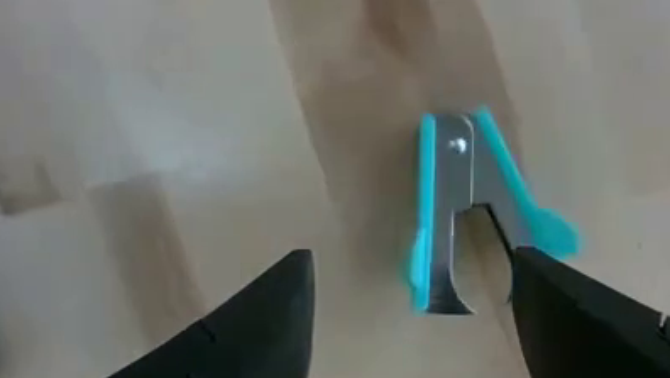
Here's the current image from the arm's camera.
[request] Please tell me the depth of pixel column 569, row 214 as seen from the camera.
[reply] 165 mm
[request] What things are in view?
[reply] staple remover, wooden surface, black gripper fingers
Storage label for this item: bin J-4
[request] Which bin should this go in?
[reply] bin J-4
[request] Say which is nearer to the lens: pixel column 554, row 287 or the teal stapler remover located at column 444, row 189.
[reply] pixel column 554, row 287
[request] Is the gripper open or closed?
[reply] The gripper is open.
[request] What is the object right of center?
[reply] a teal and silver staple remover
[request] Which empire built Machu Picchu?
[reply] the Inca Empire
